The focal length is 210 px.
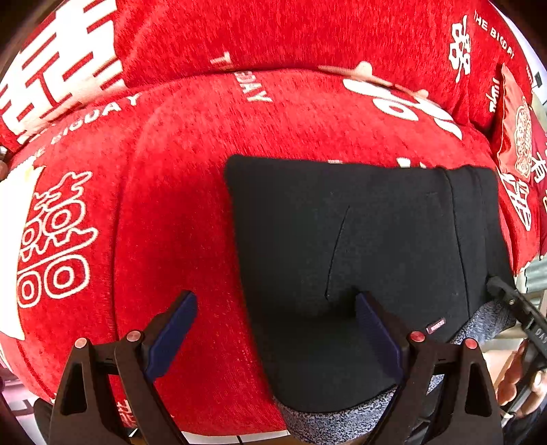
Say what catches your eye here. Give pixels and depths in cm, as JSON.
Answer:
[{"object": "red sofa cover", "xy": [171, 222], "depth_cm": 17.7}, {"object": "pants", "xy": [359, 256], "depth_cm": 12.9}]

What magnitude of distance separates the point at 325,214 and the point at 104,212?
239 mm

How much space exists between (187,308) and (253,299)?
48 millimetres

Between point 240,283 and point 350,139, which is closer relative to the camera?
point 240,283

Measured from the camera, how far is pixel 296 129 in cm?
22.9

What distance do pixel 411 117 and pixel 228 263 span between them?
0.41 metres

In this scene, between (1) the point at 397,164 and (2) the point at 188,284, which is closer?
(2) the point at 188,284

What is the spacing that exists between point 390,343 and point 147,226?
0.21 m

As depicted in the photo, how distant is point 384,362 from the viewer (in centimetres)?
7.1

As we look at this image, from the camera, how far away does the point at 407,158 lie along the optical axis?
0.776 ft

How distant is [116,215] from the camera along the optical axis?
0.19m

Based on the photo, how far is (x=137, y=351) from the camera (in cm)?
6.2

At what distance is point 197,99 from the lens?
24.9 centimetres

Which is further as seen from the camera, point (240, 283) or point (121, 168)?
point (121, 168)

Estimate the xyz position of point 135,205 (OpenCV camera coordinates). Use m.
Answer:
(-0.149, -0.030, 0.189)

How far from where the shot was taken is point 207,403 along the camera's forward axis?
0.14 m

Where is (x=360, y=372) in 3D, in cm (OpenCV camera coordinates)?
(5.7, 9.2, 10.9)

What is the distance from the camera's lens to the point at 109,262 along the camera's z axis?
17.2cm
